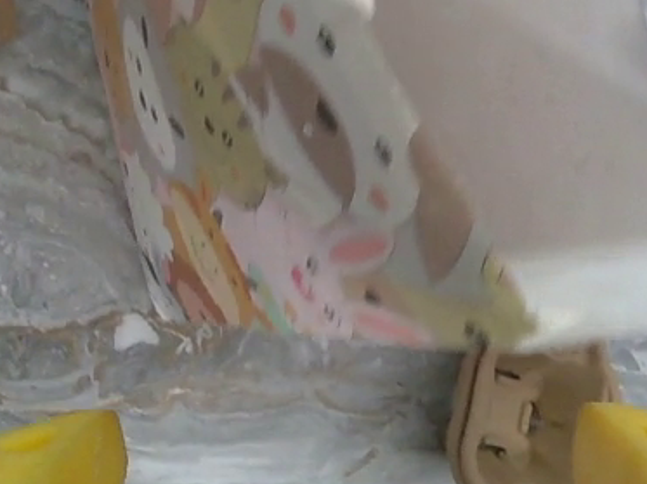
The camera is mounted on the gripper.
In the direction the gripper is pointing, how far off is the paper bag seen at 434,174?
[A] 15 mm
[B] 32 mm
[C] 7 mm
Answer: [B] 32 mm
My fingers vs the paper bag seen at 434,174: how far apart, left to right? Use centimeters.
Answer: Right 1.4 cm
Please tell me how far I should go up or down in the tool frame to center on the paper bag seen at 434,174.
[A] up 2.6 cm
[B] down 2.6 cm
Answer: [A] up 2.6 cm
